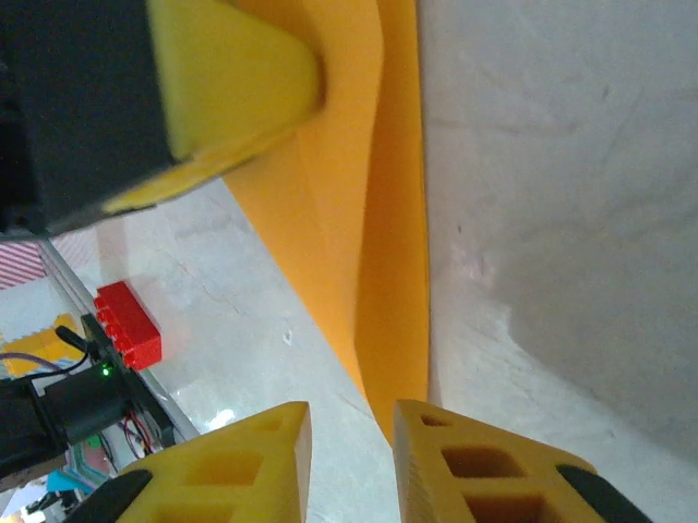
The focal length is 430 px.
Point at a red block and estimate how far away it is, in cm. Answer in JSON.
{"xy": [134, 335], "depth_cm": 30.1}
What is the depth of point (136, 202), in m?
0.107
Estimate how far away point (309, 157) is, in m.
0.121
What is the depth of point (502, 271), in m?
0.096
